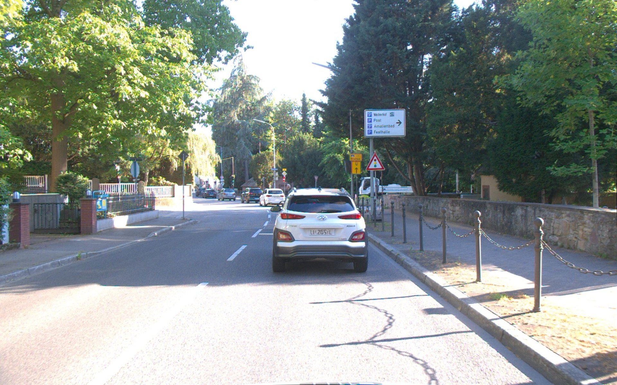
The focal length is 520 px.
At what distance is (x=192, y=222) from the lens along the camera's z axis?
25.6 m

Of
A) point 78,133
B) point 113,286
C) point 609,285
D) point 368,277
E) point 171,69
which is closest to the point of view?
point 609,285

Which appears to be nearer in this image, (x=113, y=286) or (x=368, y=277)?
(x=113, y=286)

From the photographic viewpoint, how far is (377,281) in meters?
8.89

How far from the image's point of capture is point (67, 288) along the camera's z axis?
8.46 meters

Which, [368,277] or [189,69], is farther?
[189,69]

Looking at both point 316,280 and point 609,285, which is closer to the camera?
point 609,285

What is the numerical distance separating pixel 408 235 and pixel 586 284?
8.70 meters

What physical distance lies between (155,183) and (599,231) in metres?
41.5

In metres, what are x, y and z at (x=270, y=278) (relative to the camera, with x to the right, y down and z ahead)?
(-0.77, 1.50, 9.19)

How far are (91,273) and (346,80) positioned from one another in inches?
851

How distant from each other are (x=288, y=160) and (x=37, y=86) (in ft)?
170

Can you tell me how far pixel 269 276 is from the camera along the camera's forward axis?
931 centimetres

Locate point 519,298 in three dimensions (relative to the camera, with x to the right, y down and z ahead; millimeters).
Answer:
(2674, 1357, 6744)

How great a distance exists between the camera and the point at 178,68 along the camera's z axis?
67.9 ft

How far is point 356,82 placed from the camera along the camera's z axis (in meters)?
29.6

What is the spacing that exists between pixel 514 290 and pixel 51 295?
6896 mm

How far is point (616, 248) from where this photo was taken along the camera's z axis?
9.48m

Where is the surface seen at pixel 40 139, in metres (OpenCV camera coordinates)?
(-20.40, -3.53, 38.68)

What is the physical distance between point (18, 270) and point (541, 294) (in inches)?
370

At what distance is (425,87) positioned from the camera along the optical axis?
27.6 m

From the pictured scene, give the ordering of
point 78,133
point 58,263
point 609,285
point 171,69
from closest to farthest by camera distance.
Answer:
point 609,285 < point 58,263 < point 171,69 < point 78,133

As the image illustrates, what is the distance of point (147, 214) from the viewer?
24.8m
